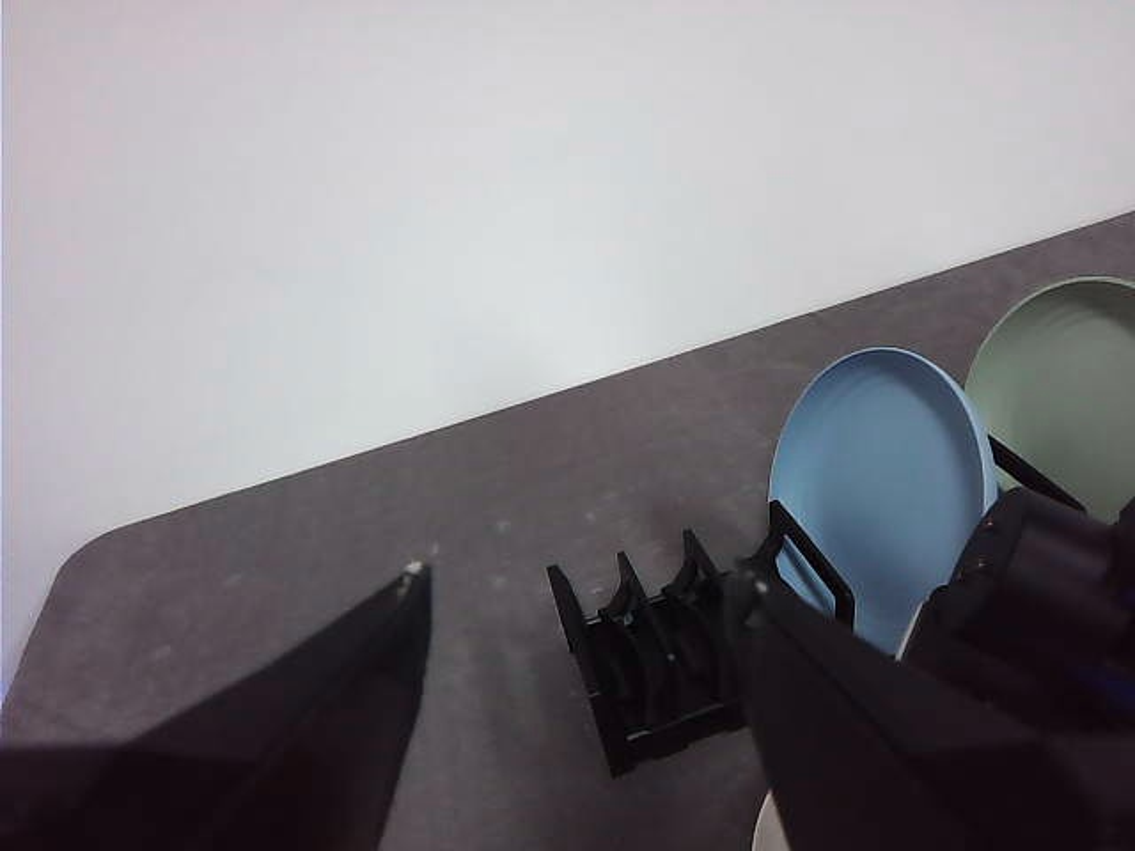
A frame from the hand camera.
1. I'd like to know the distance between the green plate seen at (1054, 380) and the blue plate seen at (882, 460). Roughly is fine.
6 in.
